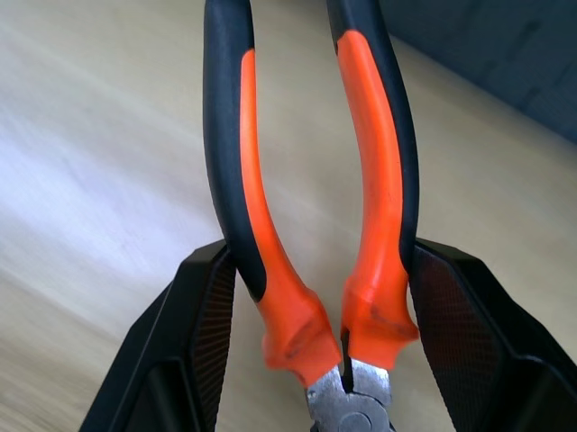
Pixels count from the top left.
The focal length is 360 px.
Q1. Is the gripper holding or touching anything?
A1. Yes, its fingers appear to be gripping the handles of the pliers.

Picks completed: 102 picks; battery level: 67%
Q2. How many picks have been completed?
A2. 102 picks

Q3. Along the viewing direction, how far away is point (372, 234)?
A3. 8.6 centimeters.

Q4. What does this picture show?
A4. A hand tool with orange and black handles is seen between two dark gripper fingers above a pale wood-look surface, with a dark object in the upper right corner.

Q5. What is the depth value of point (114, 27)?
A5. 18.2 centimeters.

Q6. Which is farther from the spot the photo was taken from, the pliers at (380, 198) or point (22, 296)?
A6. Point (22, 296).

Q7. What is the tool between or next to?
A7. The tool is between the two black gripper fingers.

